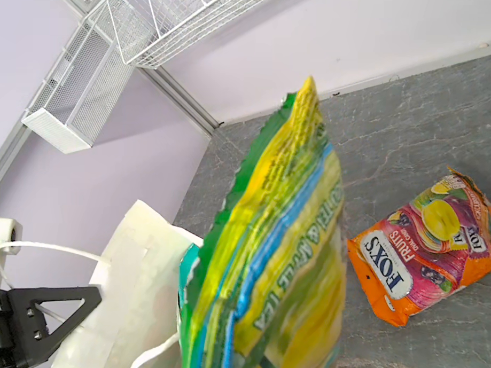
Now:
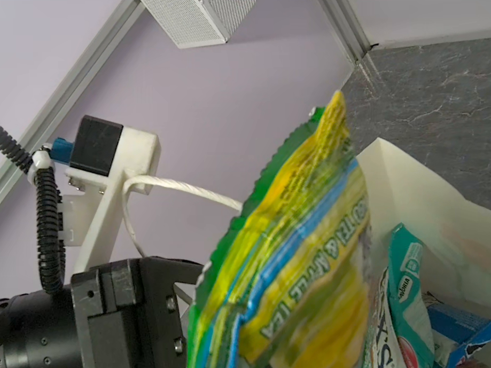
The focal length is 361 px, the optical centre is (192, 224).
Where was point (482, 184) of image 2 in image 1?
hidden
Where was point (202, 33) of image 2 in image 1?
[74, 143]
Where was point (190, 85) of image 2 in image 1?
[80, 177]
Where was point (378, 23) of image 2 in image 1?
[219, 108]
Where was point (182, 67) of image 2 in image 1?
[72, 165]
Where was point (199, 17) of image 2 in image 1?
[68, 133]
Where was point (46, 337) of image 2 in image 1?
out of view
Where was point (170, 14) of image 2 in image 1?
[50, 133]
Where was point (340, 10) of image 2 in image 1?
[188, 104]
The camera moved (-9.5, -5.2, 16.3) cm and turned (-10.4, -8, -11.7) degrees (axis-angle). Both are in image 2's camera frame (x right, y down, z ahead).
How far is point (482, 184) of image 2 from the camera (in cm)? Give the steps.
Match in image 1: hidden, so can't triangulate
Estimated depth: about 43.1 cm
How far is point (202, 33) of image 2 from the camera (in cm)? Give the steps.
Match in image 1: (74, 143)
Lens distortion: small, but non-square pixels can throw off triangulation
Estimated depth: about 48.6 cm
